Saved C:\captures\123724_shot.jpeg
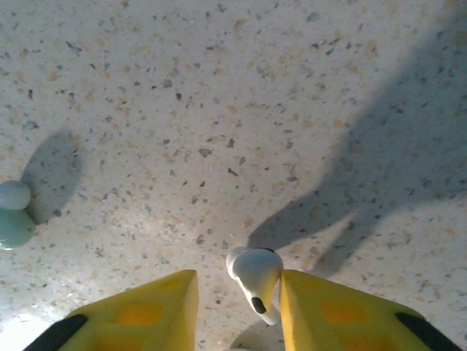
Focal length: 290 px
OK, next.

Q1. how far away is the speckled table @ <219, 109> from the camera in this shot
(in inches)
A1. 3.8

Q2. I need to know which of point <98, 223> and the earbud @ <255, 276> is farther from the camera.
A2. point <98, 223>

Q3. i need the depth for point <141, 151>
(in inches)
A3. 4.2

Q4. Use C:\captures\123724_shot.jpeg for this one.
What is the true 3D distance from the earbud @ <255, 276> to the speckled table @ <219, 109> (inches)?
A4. 2.2

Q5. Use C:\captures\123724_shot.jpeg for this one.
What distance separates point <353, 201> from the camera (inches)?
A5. 3.8

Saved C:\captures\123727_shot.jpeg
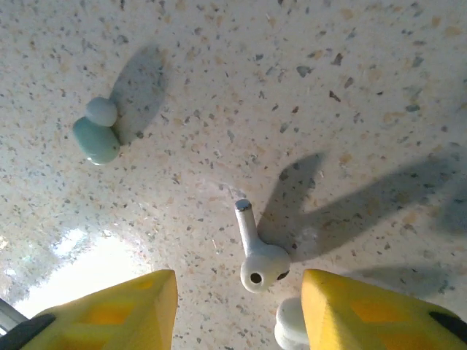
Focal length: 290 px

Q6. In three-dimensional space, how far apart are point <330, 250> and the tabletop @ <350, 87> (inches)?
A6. 2.2

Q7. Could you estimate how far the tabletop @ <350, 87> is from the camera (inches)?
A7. 3.2

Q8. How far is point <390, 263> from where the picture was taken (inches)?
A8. 3.6

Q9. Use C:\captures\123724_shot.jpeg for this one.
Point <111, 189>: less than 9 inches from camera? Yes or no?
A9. Yes

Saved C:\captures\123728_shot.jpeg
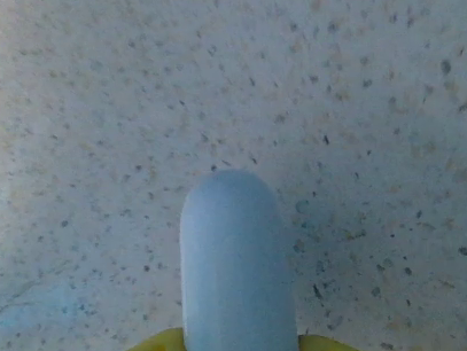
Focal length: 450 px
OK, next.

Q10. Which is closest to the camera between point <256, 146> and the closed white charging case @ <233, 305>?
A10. closed white charging case @ <233, 305>

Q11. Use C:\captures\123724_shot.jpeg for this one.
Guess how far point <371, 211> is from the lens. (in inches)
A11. 3.8

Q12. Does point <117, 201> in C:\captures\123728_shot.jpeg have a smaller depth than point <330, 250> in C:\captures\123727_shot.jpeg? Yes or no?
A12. No

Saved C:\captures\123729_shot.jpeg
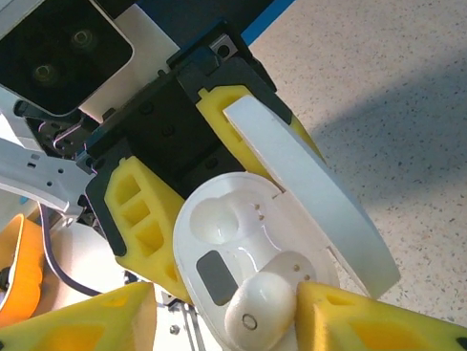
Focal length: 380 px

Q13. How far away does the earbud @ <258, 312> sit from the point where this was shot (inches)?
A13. 3.5

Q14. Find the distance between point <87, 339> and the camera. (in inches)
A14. 2.8

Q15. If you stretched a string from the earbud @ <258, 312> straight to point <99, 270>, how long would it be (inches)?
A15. 23.2

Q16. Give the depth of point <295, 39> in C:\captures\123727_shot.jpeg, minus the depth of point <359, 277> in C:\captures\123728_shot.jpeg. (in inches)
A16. -1.4

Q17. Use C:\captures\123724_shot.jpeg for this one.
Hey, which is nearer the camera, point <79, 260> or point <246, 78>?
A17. point <246, 78>

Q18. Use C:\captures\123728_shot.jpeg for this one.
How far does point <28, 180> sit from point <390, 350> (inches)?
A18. 7.1

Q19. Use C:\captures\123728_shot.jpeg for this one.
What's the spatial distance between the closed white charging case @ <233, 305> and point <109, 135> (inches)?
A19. 5.0

